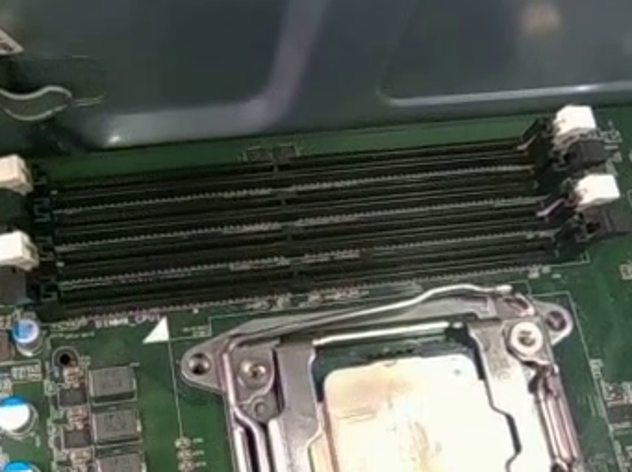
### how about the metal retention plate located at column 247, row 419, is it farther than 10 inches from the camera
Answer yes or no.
no

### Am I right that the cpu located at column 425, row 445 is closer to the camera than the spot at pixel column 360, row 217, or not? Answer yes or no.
yes

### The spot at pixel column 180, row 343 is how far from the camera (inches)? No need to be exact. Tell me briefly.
Maybe 7 inches.

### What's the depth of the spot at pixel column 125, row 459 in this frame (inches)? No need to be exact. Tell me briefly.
Somewhere near 6 inches.

